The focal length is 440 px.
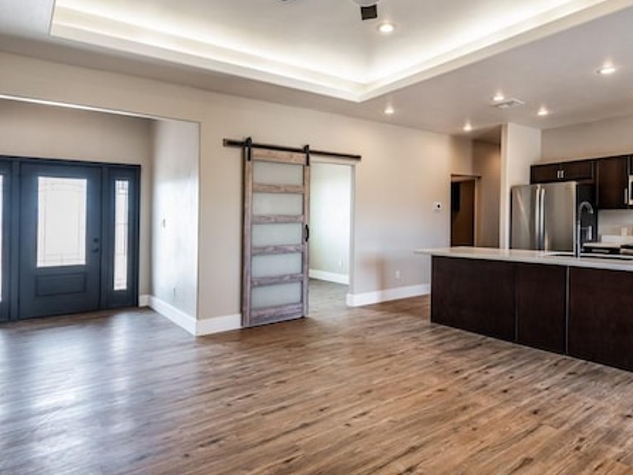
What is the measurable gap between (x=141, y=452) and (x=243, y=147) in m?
3.61

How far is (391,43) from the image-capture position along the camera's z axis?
4410 mm

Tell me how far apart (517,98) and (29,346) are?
19.9ft

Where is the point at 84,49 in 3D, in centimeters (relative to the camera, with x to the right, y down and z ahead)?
(-196, -161, 393)

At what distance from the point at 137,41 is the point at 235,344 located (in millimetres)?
3016

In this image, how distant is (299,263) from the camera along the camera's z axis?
5.84 m

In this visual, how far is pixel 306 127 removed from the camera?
231 inches

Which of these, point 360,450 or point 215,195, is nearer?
point 360,450

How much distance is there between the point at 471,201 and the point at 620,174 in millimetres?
3735

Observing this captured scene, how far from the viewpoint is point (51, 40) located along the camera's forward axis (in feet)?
12.4

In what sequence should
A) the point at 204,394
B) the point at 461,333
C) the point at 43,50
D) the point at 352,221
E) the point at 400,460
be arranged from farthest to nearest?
the point at 352,221
the point at 461,333
the point at 43,50
the point at 204,394
the point at 400,460

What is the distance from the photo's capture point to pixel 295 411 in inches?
117

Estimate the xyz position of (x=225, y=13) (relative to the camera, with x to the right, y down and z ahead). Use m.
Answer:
(-0.78, -1.96, 3.92)

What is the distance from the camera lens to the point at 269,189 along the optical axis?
18.0 feet

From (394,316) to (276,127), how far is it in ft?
9.55

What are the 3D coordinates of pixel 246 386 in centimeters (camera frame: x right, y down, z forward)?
(-54, 117, 346)

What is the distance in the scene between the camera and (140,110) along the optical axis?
4695 millimetres

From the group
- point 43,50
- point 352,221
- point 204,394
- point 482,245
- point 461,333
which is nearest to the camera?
point 204,394

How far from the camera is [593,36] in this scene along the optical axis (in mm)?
3344

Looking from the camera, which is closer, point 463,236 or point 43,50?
point 43,50

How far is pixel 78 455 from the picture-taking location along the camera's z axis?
8.19ft

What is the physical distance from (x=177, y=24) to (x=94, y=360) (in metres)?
3.18

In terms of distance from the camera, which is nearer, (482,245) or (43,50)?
(43,50)
